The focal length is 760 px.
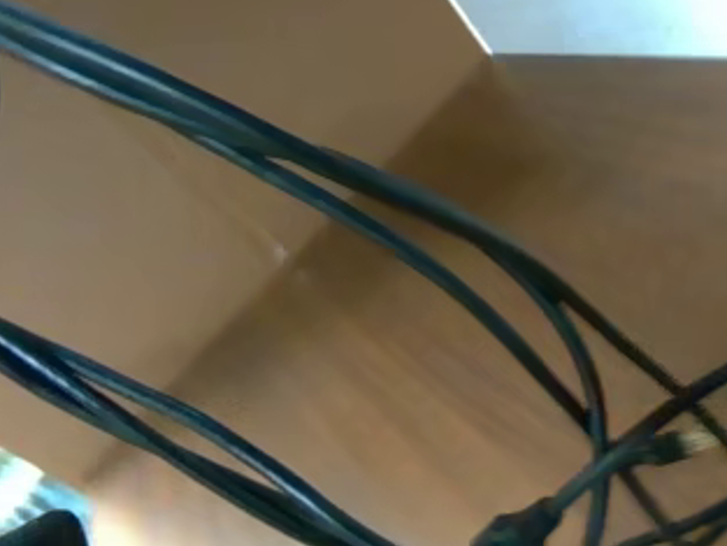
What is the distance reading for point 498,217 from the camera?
781mm

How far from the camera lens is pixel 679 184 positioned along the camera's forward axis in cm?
61.8

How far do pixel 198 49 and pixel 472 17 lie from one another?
379 mm

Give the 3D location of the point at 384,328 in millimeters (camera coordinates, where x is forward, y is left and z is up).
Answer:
(782, -24, -58)

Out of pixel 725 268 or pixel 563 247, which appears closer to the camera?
pixel 725 268

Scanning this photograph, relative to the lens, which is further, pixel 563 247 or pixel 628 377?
pixel 563 247

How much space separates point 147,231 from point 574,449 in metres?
0.660

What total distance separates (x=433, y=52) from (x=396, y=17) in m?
0.072

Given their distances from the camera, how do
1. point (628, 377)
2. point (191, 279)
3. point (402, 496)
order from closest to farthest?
point (628, 377)
point (402, 496)
point (191, 279)

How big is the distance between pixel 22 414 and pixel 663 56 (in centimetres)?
86.8

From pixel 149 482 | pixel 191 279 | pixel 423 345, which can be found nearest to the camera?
pixel 423 345

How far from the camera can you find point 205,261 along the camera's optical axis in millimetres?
1025

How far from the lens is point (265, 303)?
102.3 centimetres

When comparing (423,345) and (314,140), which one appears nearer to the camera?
(423,345)

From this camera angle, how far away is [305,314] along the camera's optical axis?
3.026 ft

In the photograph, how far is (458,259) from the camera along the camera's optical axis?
0.775 metres

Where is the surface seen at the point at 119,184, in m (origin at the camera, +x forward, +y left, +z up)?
(0.966, 0.292, 0.107)

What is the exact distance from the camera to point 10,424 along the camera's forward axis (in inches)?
38.70

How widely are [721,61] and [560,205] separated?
0.211m

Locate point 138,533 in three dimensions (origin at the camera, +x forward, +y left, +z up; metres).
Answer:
(0.832, 0.237, -0.278)

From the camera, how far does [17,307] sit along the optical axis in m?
0.956

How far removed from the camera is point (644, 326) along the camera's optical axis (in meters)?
0.538

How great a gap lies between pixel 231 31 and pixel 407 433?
583 millimetres
